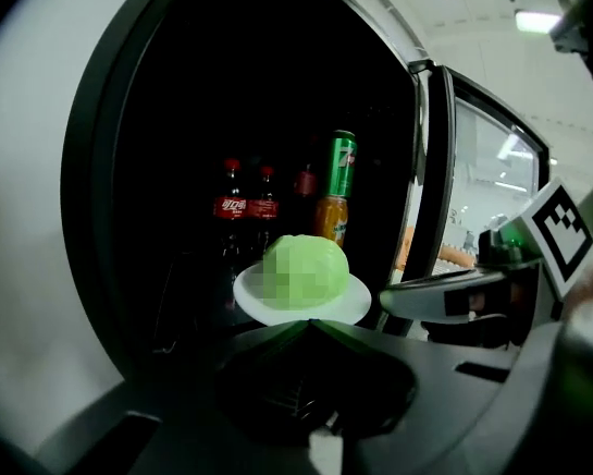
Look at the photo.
Measured from the camera, the orange can @ 331,219 is 27.2 centimetres away.
A string stretched from the orange can @ 331,219 to point 341,139 would measure 13.5 centimetres.
A straight line from the green can @ 341,162 to point 333,330 would be 24.7 centimetres long.
The estimated depth of point 350,161 from the camera is 25.1 centimetres.
Point 350,161 lies at a distance from point 353,154 of about 1.5 centimetres.
The camera is separated from point 434,241 by 21.0 centimetres.
Seen from the camera, point 337,136 lies at a depth of 24.1 centimetres.
